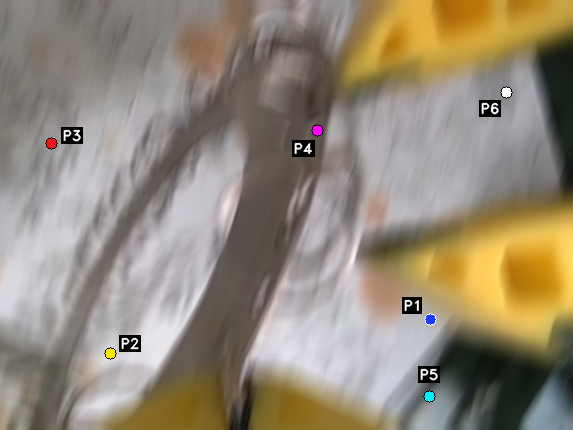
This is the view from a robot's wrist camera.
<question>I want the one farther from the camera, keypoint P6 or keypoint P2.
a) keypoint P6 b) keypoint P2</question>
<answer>a)</answer>
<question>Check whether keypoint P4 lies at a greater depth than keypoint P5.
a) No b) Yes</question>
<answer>a)</answer>
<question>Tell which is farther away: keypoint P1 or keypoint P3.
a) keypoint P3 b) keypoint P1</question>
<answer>b)</answer>
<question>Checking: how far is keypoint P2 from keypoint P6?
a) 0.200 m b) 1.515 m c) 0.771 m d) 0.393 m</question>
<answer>d)</answer>
